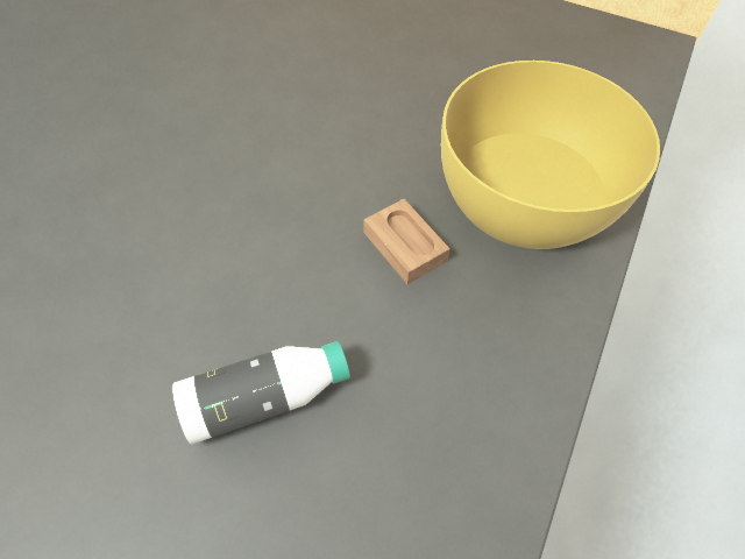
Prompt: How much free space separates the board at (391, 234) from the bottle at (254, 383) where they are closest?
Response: around 9.1cm

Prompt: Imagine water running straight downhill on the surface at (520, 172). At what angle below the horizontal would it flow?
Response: around 0°

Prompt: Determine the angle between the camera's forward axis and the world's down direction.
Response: around 33°

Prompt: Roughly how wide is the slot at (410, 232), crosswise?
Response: around 2.3cm

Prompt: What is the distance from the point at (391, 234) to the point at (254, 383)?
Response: around 18.5cm

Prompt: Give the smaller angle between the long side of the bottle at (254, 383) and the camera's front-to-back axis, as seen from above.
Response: around 68°

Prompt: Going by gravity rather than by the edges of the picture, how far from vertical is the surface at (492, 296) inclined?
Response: around 90°

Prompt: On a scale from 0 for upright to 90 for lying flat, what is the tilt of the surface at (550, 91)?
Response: around 8°

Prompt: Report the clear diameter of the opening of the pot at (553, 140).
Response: around 18.3cm

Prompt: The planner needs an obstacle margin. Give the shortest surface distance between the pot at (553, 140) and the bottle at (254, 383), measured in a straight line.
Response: around 16.8cm

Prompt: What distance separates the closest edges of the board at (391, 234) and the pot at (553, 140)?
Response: around 3.5cm

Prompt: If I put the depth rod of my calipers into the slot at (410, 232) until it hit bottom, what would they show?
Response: around 0.7cm

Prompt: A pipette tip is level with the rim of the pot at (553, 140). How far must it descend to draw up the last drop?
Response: around 7.5cm

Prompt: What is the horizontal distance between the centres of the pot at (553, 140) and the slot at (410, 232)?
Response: around 14.1cm

